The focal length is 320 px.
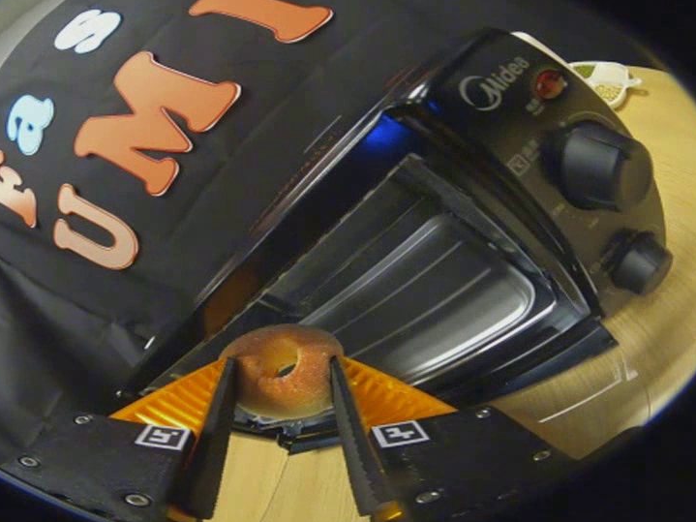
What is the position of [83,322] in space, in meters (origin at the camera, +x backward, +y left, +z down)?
(-0.849, 0.955, 0.279)

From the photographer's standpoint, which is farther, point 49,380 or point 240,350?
point 49,380

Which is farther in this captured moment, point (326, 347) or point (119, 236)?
point (119, 236)

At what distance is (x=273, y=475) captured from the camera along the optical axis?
268 millimetres

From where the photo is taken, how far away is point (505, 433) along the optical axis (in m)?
0.07

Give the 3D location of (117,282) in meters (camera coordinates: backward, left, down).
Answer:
(-0.846, 0.753, 0.090)

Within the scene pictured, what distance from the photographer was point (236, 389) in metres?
0.13

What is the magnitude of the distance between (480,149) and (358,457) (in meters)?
0.12

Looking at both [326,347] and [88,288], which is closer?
[326,347]

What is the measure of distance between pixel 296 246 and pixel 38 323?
47.95 inches

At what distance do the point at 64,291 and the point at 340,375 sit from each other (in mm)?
1261

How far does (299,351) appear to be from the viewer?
0.15 metres

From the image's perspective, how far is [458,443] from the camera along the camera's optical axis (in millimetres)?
67

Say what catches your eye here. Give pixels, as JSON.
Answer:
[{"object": "small white dish", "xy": [608, 81]}, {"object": "light wooden table", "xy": [690, 209]}, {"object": "black toaster oven", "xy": [527, 170]}, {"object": "sugared ring doughnut", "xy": [284, 371]}, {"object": "metal baking tray", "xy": [430, 296]}]

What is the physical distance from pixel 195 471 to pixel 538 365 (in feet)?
0.60

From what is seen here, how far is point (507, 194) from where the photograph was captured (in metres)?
0.11

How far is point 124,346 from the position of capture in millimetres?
903

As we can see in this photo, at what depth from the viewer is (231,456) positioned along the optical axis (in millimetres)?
358
